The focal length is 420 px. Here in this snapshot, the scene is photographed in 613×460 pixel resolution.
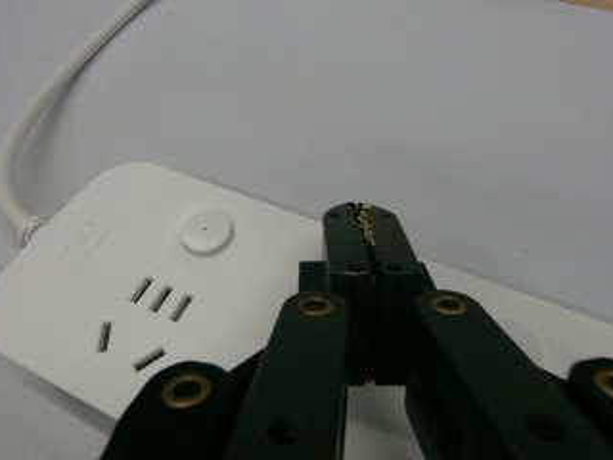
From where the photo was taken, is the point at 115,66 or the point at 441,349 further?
the point at 115,66

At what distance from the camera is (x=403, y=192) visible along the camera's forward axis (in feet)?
0.540

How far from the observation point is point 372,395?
85mm

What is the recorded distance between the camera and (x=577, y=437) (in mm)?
45

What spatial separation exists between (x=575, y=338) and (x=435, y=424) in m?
0.052

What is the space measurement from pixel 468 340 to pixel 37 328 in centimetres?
10.1

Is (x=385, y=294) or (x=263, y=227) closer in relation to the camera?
(x=385, y=294)

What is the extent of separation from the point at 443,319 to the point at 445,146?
0.128m

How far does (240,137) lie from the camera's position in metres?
0.188

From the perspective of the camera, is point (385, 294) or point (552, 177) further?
point (552, 177)

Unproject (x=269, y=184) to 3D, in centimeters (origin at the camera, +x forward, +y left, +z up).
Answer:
(17.0, 1.5, 1.8)

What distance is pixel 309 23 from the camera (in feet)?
0.797

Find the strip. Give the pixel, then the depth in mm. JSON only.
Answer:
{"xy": [110, 288], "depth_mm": 110}

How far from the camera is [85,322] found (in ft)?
0.344

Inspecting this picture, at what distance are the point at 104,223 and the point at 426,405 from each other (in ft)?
0.329

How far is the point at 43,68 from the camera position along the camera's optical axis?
0.746 ft

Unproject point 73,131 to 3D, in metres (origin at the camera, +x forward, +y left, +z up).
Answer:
(0.194, 0.106, 0.045)

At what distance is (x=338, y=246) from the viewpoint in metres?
0.087
